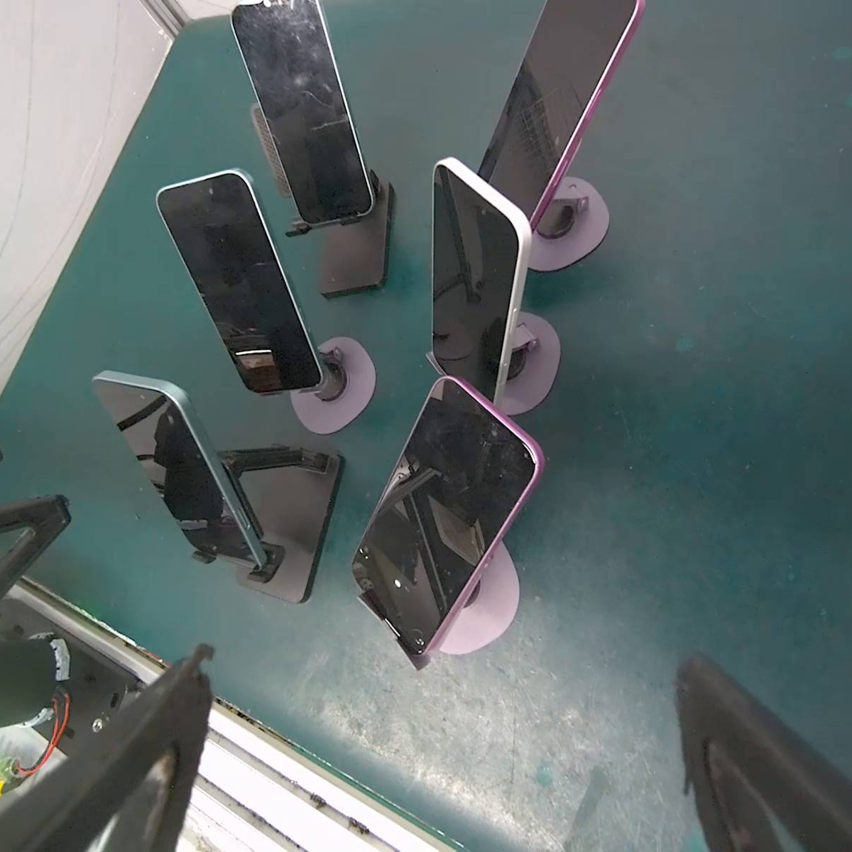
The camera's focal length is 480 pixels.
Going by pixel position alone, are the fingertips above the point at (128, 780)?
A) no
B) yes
B
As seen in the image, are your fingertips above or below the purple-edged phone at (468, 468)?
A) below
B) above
A
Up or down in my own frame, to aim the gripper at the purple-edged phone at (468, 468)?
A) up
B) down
B
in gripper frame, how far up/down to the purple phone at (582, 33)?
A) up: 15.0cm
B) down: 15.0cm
A
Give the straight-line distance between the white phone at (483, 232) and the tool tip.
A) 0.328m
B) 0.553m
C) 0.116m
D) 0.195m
D
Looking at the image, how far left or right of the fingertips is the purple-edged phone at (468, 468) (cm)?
right: 1.5cm
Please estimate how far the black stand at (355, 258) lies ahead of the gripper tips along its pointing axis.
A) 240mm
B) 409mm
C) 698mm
B
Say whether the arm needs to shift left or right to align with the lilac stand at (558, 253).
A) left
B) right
B
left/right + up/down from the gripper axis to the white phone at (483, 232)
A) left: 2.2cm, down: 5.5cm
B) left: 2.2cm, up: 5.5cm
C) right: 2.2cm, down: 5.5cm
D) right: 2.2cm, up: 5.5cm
D
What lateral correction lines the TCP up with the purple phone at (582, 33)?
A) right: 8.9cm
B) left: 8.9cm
A
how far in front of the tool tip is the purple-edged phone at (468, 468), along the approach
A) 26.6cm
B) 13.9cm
B
